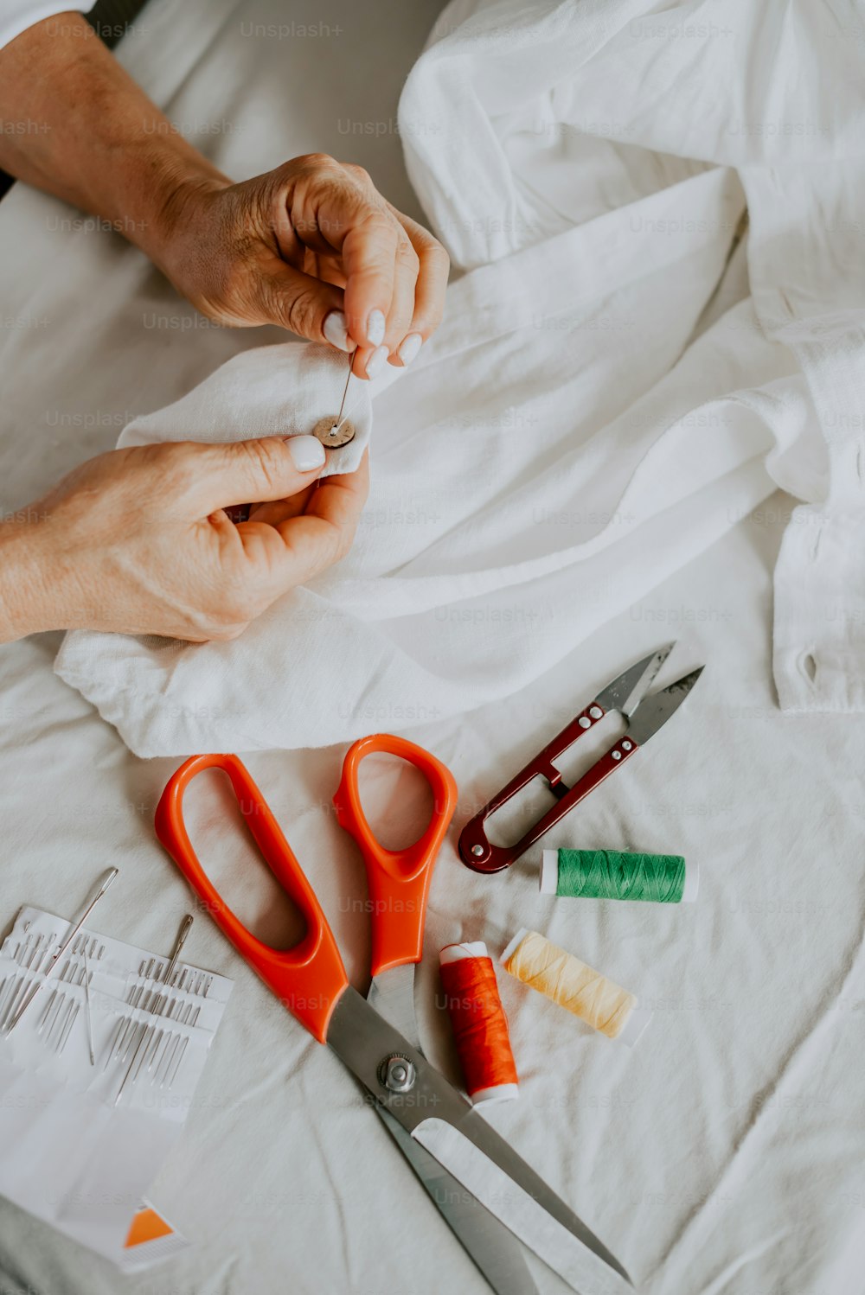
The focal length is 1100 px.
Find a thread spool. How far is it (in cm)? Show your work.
Position in the image: (618, 876)
Endpoints: (540, 870), (698, 882)
Size in pixels = √((698 − 540)² + (882 − 870)²) = 158 px
Physical size ≈ 5.2 cm
Depth = focal length × physical size / size in pixels = 1100 × 5.2 / 158 = 36.2 cm
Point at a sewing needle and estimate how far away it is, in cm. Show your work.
Position in the image: (158, 998)
Endpoints: (115, 1105), (190, 913)
Size in pixels = √((190 − 115)² + (1105 − 913)²) = 206 px
Physical size ≈ 6.6 cm
Depth = focal length × physical size / size in pixels = 1100 × 6.6 / 206 = 35.2 cm
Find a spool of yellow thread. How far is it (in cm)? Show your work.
Position in the image: (575, 987)
Endpoints: (509, 944), (643, 1030)
Size in pixels = √((643 − 509)² + (1030 − 944)²) = 159 px
Physical size ≈ 5.0 cm
Depth = focal length × physical size / size in pixels = 1100 × 5.0 / 159 = 34.6 cm
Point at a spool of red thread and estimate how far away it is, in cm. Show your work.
Position in the image: (478, 1022)
Endpoints: (460, 944), (496, 1101)
Size in pixels = √((496 − 460)² + (1101 − 944)²) = 161 px
Physical size ≈ 5.0 cm
Depth = focal length × physical size / size in pixels = 1100 × 5.0 / 161 = 34.2 cm
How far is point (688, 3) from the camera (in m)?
0.381
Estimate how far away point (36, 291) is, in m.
0.431
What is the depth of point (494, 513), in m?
0.391
